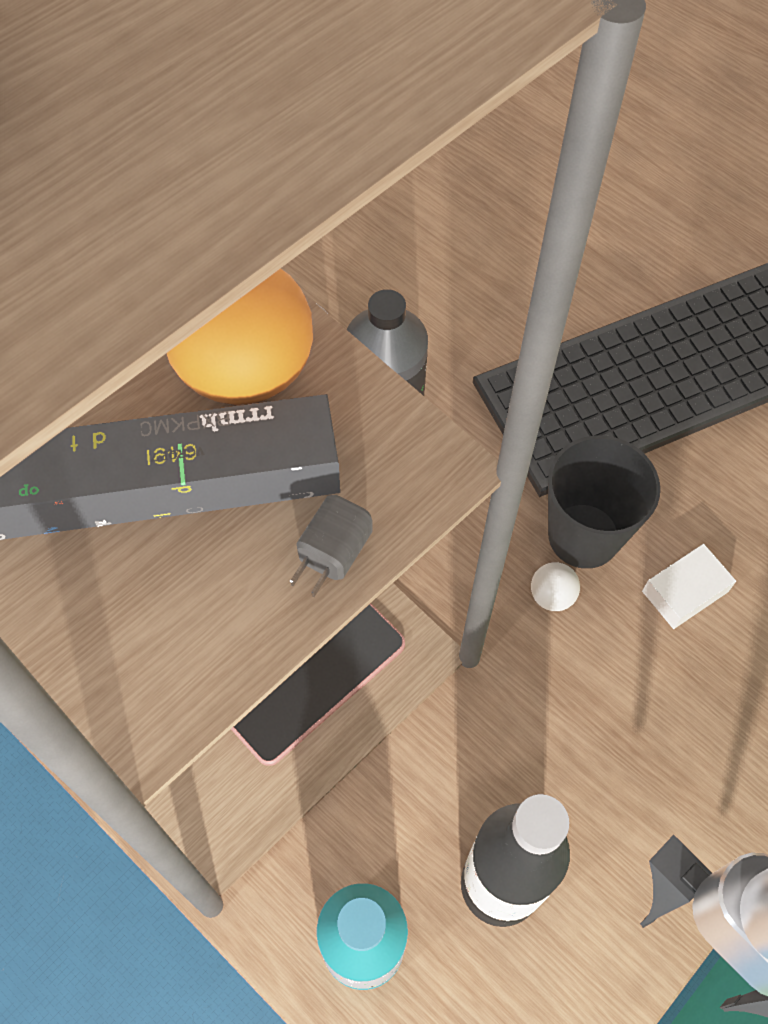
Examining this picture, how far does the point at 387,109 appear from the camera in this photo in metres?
0.338

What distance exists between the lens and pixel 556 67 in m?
1.219

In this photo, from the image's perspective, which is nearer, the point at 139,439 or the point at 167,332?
the point at 167,332

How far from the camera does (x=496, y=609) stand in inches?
36.93

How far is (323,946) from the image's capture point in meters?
0.728

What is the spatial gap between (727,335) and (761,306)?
0.162 feet

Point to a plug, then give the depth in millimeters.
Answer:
[333, 539], 587 millimeters

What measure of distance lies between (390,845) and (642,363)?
1.586ft

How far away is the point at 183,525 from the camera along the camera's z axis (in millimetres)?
620

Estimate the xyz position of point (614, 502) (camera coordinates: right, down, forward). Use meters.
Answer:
(0.195, -0.008, 0.956)

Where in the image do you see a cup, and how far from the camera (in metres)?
(598, 499), 0.967 metres

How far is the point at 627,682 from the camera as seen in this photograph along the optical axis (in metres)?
0.911

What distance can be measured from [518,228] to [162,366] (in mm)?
560

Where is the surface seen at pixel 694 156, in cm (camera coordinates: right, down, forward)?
(32.0, -36.6, 116.4)

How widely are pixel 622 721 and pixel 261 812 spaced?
291mm

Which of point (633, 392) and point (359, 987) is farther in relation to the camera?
point (633, 392)

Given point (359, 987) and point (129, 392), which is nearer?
point (129, 392)

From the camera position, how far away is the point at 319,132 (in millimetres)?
333

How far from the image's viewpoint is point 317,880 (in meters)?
0.840
